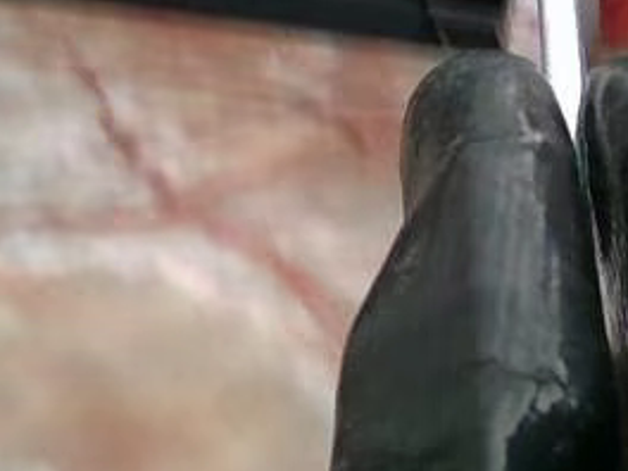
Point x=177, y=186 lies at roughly 511 mm from the camera.
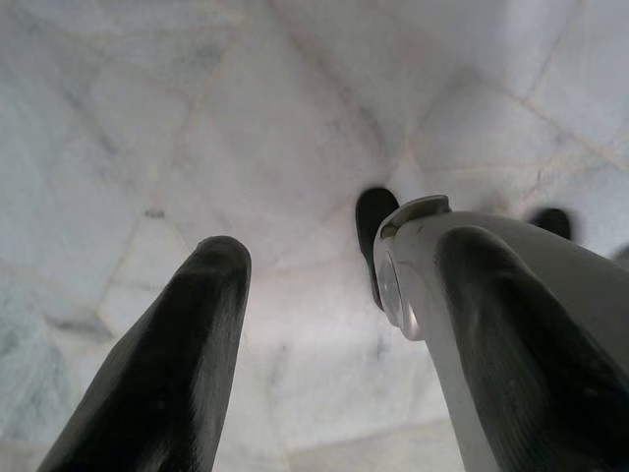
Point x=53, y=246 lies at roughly 643 mm from the camera.
